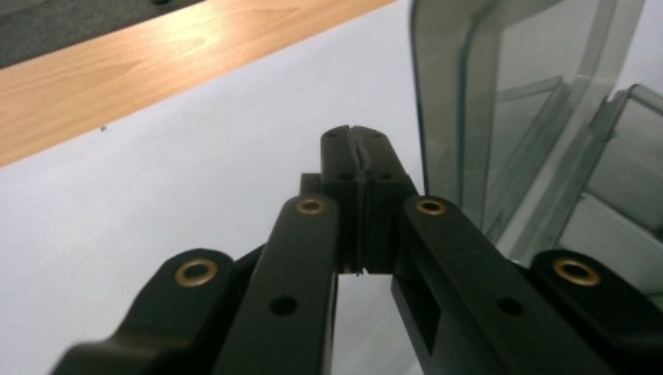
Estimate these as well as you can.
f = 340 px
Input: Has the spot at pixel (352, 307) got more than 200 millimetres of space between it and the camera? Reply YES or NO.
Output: NO
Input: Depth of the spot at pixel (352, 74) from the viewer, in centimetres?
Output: About 23.6 centimetres
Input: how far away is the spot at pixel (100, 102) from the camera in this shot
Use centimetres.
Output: About 23.3 centimetres
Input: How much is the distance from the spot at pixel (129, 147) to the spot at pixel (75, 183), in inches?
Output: About 1.3 inches
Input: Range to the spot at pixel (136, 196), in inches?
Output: About 7.2 inches
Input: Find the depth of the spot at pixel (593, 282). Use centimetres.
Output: About 6.0 centimetres
